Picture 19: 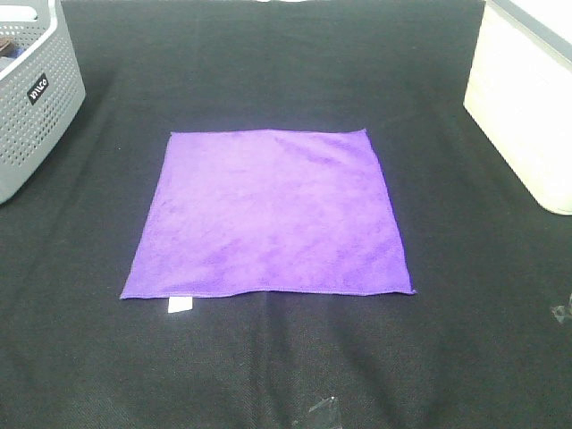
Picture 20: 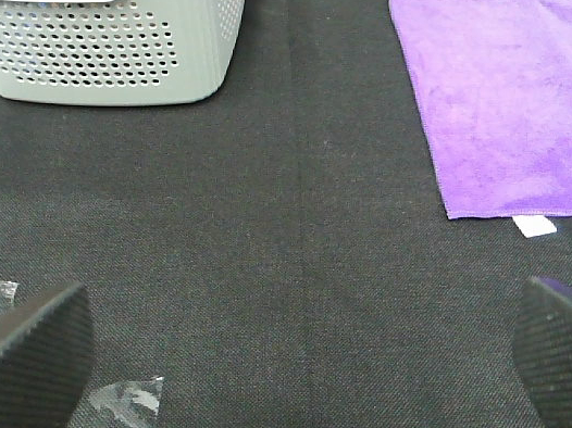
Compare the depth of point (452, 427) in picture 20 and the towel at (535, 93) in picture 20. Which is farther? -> towel at (535, 93) in picture 20
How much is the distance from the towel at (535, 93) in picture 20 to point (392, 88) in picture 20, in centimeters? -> 12.0
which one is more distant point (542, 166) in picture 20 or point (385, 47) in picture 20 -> point (385, 47) in picture 20
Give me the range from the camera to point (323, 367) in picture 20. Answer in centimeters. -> 30.9
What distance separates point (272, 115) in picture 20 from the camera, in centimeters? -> 43.0
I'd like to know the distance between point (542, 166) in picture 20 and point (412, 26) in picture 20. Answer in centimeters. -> 19.1
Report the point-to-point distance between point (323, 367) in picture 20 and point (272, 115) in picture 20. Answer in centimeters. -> 20.7
